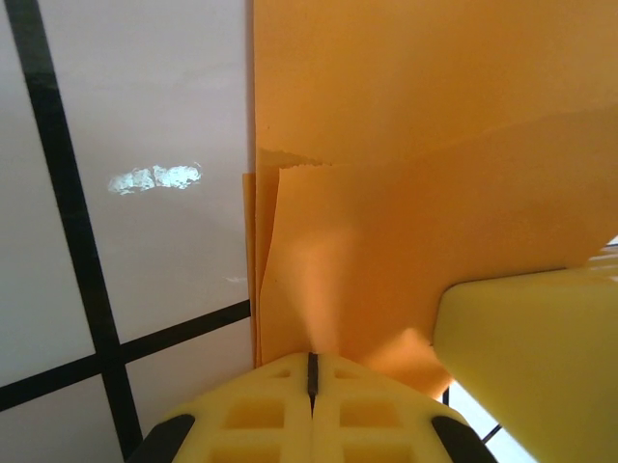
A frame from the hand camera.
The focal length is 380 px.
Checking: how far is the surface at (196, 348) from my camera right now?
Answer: 77 millimetres.
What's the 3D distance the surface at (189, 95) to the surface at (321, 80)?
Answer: 30 millimetres.
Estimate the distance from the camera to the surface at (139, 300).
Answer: 69 millimetres.
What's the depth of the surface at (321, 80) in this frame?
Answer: 83 millimetres.
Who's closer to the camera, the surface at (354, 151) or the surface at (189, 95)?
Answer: The surface at (189, 95).
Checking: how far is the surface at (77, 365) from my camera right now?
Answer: 64 millimetres.
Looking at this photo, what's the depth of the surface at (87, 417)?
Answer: 67 millimetres.
